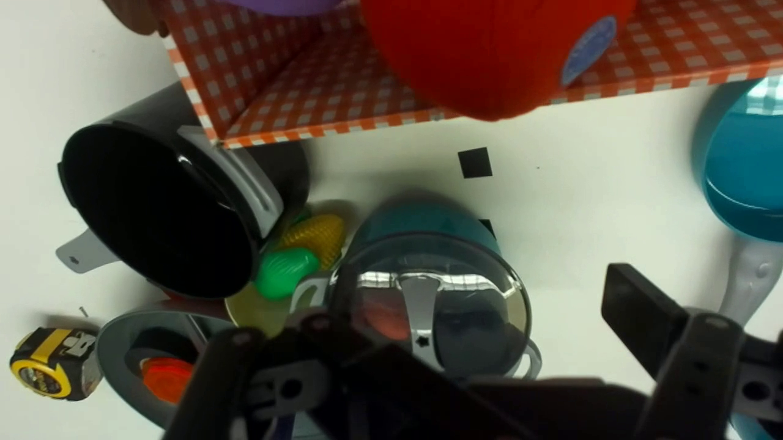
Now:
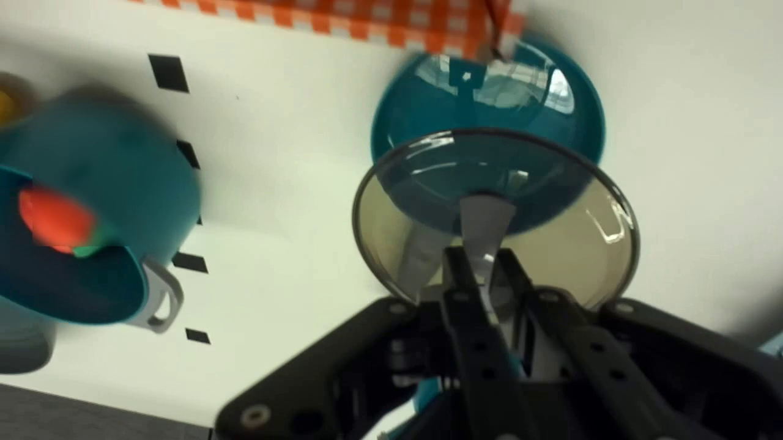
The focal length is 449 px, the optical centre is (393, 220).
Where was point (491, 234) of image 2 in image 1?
out of view
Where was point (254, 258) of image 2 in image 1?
[543, 314]
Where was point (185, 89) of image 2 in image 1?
[488, 173]
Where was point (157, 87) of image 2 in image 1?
[463, 179]
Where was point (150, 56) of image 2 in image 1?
[460, 153]
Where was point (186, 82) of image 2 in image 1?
[490, 167]
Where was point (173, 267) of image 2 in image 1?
hidden
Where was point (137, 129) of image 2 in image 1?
[456, 217]
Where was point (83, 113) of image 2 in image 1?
[417, 215]
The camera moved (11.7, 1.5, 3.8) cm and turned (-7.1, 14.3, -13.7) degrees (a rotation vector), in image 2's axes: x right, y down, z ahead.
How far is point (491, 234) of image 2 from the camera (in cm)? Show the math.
In image 1: out of view, so can't triangulate
Estimated depth ≈ 16.8 cm
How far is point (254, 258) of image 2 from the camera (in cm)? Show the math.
In image 1: (543, 314)
Lens distortion: small
Corrected for the turn = (543, 314) rotated by (7.1, -14.3, 13.7) degrees = (407, 272)
Parallax in x = 407 - 254 = 153 px
Pixels from centre = 407 - 393 = 14 px
Depth = (focal length × move right - pixels from centre × move ahead) / parallax = (449 × 11.7 - 14 × 3.8) / 153 = (5253.3 - 53.2) / 153 = 5200.1 / 153 = 34.0 cm
